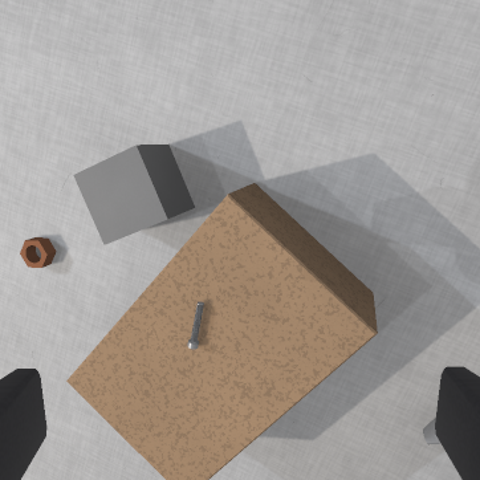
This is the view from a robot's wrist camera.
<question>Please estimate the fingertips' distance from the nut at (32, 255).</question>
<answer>20.5 centimeters</answer>
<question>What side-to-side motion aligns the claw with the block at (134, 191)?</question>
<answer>left by 4.9 centimeters</answer>
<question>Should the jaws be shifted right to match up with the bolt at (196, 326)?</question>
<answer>no</answer>
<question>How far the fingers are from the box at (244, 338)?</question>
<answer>8.8 centimeters</answer>
